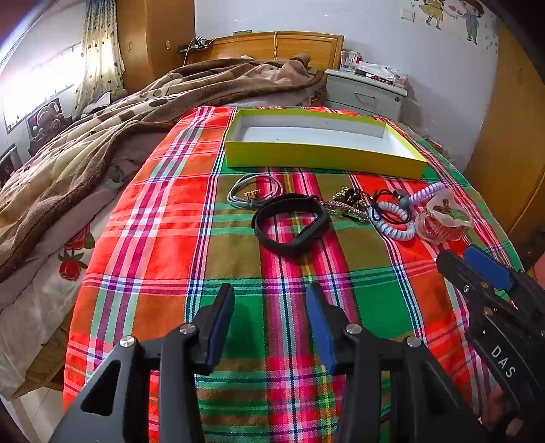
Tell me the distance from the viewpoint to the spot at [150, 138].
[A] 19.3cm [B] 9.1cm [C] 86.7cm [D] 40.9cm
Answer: D
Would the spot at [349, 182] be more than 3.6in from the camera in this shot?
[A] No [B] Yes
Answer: B
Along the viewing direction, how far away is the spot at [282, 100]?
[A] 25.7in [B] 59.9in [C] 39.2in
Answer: A
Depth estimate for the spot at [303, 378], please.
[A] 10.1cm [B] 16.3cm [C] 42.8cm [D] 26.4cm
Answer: A
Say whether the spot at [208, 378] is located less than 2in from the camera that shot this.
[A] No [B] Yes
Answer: A
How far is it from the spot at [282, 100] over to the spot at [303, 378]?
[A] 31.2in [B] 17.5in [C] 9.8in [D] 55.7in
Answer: A
